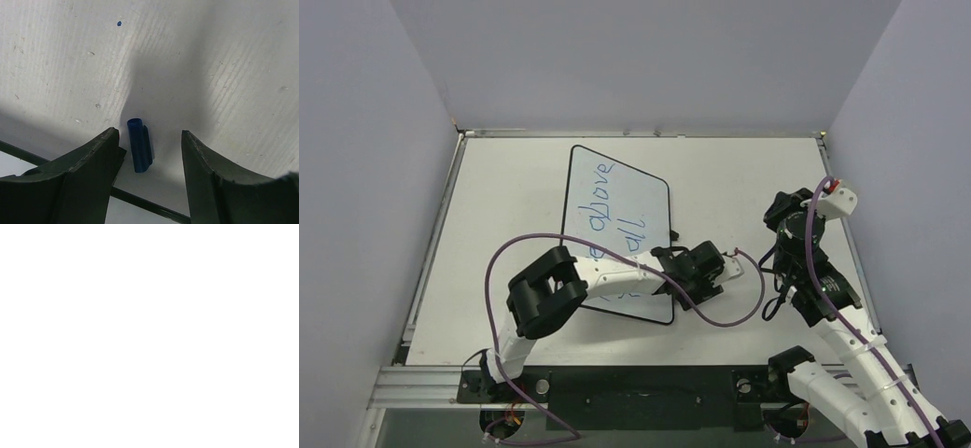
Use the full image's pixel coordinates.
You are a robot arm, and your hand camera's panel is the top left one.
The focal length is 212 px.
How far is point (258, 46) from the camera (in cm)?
13.0
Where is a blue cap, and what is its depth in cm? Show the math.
Position in the image: (139, 146)
Opposite edges: (130, 146), (150, 143)
Apparent size = √((150 - 130)² + (146 - 143)²) = 20 px
True size ≈ 1.5 cm
Depth = focal length · true size / apparent size = 212 · 1.5 / 20 = 15.9 cm
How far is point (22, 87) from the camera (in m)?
0.16
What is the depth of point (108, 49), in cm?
14.0
